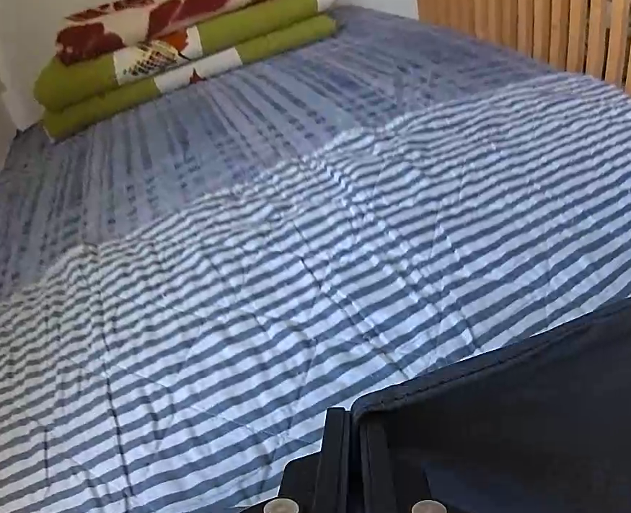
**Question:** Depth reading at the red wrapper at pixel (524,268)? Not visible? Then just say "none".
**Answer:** none

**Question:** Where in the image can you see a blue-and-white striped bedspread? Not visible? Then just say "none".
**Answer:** (221,274)

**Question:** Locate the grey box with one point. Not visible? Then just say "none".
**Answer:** none

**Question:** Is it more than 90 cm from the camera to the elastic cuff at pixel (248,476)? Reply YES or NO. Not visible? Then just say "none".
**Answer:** none

